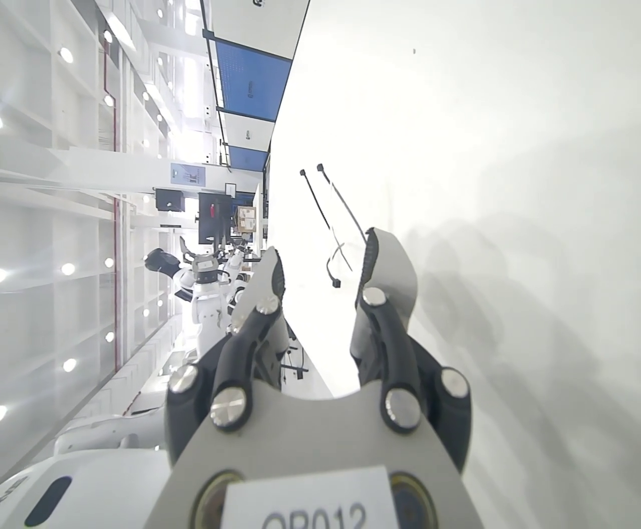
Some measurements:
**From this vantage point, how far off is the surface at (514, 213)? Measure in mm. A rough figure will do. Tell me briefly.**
85 mm or so.

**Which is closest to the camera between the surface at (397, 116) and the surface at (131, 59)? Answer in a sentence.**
The surface at (397, 116) is closer.

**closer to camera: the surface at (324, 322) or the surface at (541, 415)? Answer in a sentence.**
It looks like the surface at (541, 415) is nearer.

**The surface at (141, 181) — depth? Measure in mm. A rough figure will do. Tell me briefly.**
Close to 4833 mm.

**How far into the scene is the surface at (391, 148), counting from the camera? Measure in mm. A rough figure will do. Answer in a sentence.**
It's roughly 159 mm from the lens.

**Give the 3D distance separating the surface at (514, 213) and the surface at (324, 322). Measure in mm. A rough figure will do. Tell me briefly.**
Looks like 232 mm.

